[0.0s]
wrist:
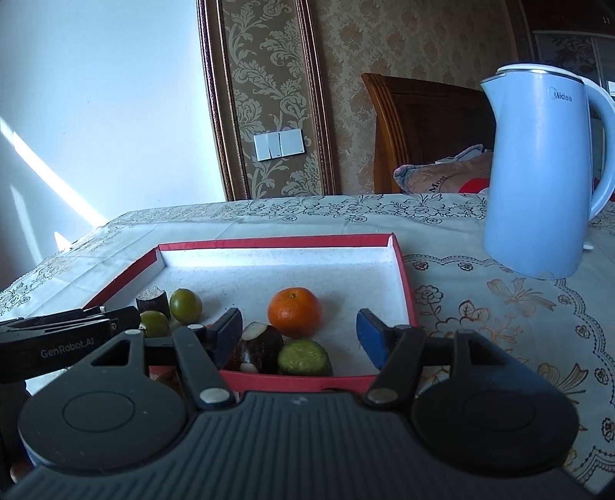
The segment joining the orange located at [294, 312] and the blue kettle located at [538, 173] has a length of twenty-eight centimetres.
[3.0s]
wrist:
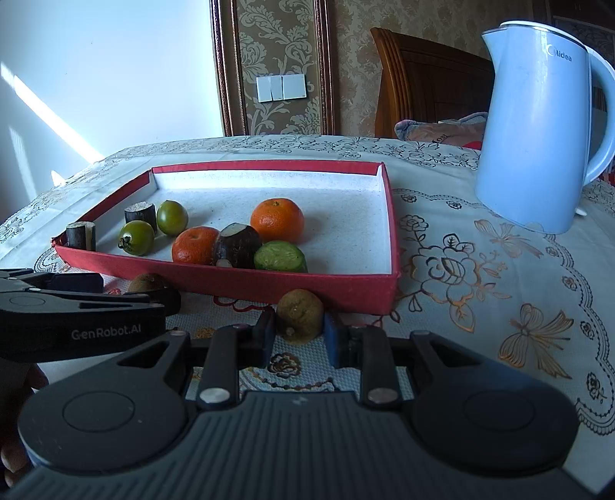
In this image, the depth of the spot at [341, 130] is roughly one hundred nine centimetres.
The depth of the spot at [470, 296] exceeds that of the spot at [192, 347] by nine centimetres.
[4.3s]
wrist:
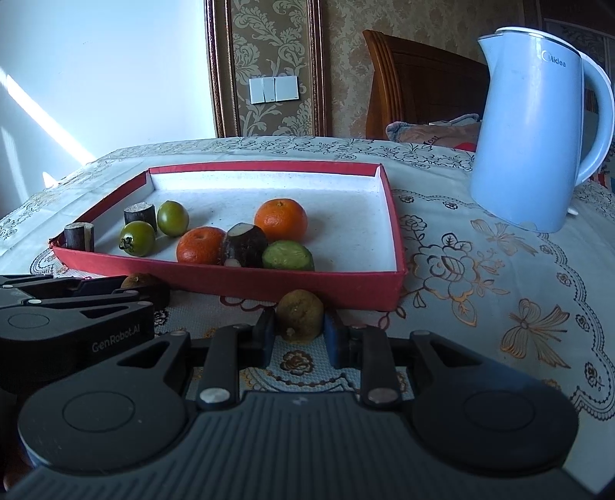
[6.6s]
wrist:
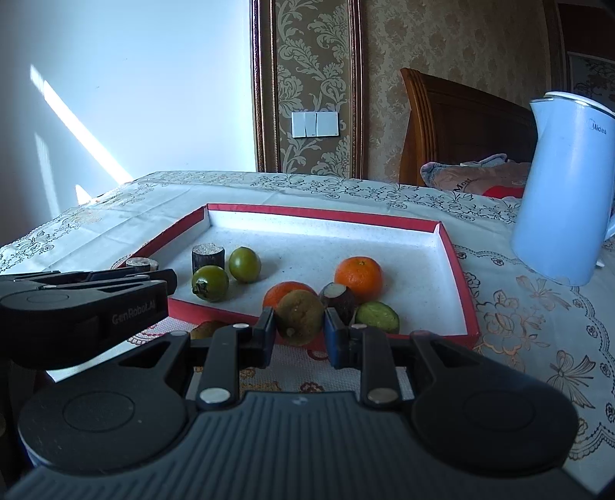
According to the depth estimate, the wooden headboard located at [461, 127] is one hundred nine centimetres from the camera.
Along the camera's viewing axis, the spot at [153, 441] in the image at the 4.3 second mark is four centimetres out.
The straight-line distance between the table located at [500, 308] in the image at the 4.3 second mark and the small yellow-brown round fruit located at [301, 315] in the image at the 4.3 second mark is fifteen centimetres.
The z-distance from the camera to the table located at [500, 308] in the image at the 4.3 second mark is sixteen centimetres.
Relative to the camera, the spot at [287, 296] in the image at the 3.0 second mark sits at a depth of fifteen centimetres.
